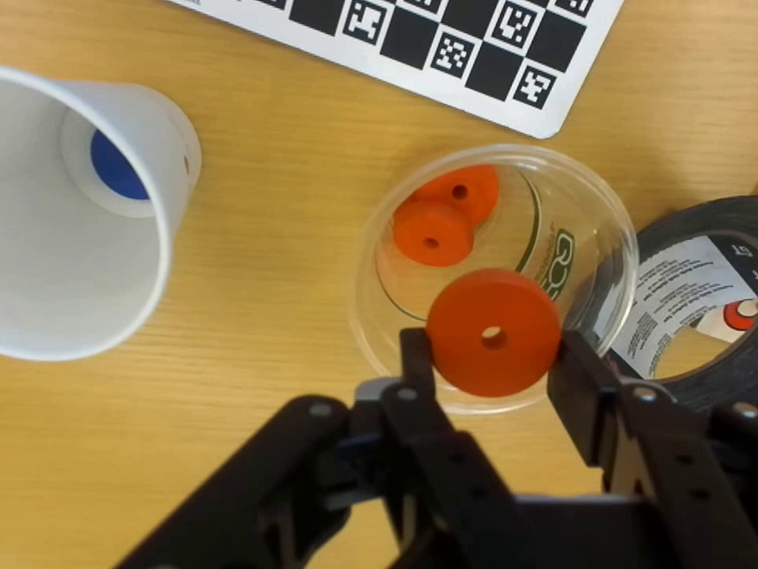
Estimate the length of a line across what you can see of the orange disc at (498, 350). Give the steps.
True size ≈ 3.7 cm
Endpoints: (479, 270), (509, 395)
Size in the image = √((509 − 479)² + (395 − 270)²) = 129 px
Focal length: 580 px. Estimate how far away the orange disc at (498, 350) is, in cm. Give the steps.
Depth = focal length × true size / size in the image = 580 × 3.7 / 129 = 16.6 cm
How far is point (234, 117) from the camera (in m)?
0.26
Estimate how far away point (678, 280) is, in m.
0.29
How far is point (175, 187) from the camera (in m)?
0.20
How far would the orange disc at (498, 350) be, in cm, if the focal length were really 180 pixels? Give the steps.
Depth = focal length × true size / size in the image = 180 × 3.7 / 129 = 5.2 cm
